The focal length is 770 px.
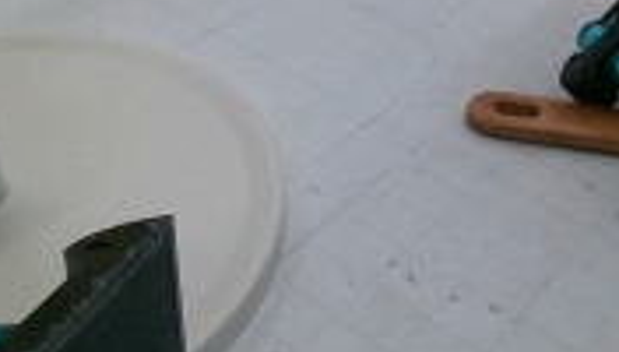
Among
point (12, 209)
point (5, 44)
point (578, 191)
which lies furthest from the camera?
point (5, 44)

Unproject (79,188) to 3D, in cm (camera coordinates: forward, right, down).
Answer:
(28.0, -8.0, 0.5)

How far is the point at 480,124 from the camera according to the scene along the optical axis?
1.055 feet

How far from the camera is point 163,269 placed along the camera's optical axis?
0.096 metres

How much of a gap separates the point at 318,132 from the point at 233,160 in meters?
0.046

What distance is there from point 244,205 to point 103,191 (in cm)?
5.0

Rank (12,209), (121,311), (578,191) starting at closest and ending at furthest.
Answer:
1. (121,311)
2. (12,209)
3. (578,191)

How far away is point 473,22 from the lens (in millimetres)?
394

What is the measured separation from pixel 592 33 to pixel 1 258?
0.252 meters

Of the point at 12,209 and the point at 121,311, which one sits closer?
the point at 121,311

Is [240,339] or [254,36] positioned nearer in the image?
[240,339]

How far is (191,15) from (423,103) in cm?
12.8

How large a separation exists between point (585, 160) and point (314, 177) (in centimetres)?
11.4

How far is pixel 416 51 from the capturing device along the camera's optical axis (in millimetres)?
372

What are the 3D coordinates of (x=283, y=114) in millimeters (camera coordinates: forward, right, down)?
(332, -10, -26)

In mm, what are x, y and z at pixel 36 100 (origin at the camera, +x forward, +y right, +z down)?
(318, -107, -29)

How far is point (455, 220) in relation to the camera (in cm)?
28.5

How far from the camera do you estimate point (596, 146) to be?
313 millimetres

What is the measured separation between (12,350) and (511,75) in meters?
0.320

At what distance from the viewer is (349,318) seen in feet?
0.821

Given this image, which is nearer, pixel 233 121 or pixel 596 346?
pixel 596 346

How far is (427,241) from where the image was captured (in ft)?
0.908

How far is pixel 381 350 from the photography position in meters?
0.241
